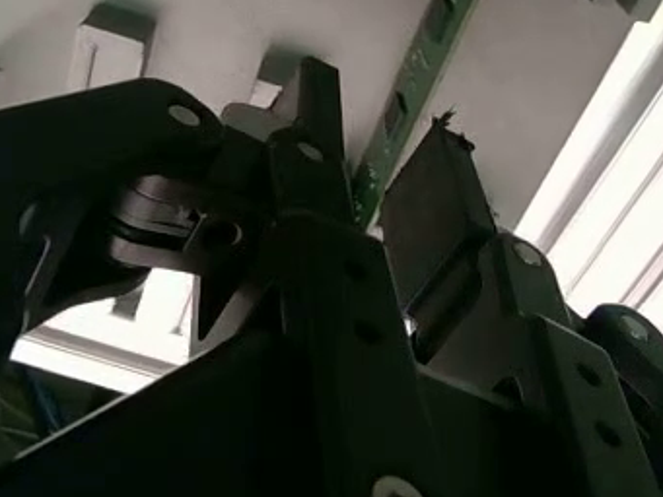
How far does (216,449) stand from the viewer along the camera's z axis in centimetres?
7.2

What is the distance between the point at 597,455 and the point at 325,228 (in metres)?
0.039

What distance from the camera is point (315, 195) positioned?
0.352ft

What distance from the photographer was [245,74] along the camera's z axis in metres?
0.209

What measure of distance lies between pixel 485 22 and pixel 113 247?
0.439ft

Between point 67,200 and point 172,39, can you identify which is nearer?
point 67,200

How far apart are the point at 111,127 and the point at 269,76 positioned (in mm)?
116

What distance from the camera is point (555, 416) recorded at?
0.086 meters

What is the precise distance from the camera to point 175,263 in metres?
0.109

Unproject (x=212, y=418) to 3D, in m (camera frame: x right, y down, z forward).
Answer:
(-0.011, 0.016, 0.075)

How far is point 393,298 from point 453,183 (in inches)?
1.96

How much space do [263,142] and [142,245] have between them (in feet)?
0.084

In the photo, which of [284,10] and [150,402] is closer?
[150,402]

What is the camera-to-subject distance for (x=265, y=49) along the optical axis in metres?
0.205

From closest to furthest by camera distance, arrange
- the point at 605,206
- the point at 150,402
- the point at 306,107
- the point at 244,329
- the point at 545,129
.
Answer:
the point at 150,402, the point at 244,329, the point at 306,107, the point at 545,129, the point at 605,206

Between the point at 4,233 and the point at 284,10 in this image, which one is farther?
the point at 284,10

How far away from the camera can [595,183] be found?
239mm

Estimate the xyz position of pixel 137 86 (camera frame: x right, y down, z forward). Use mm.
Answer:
(-28, -23, 108)

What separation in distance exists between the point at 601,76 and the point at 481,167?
1.67 inches

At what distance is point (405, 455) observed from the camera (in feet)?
0.232

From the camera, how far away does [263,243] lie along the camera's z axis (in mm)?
101

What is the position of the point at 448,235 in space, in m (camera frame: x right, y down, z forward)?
(0.019, -0.002, 0.130)

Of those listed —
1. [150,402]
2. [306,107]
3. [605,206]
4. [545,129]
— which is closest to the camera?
[150,402]
